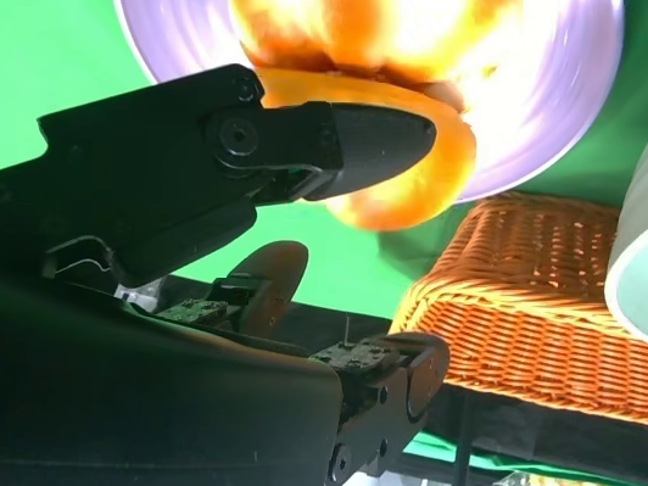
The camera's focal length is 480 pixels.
Q1. Quick one: depth of the spot at (257,94), in inches?
A1. Looks like 3.4 inches.

Q2. What distance is the spot at (577,428) from the camera at, in inches?
A2. The camera is 30.4 inches from the spot at (577,428).

Q3. What's the range from the camera to the spot at (353,167), in inches?
A3. I'd say 3.7 inches.

Q4. The spot at (595,286) or the spot at (647,370), which one's closer?
A4. Should be the spot at (595,286).

Q5. the depth at the spot at (577,162), in inches?
A5. Maybe 9.3 inches.

Q6. Could you estimate how far the spot at (546,420) is from the camera, in inches?
A6. Depth: 30.8 inches.

Q7. What distance separates the spot at (546,420) from the spot at (577,428), in inches?
A7. About 2.1 inches apart.

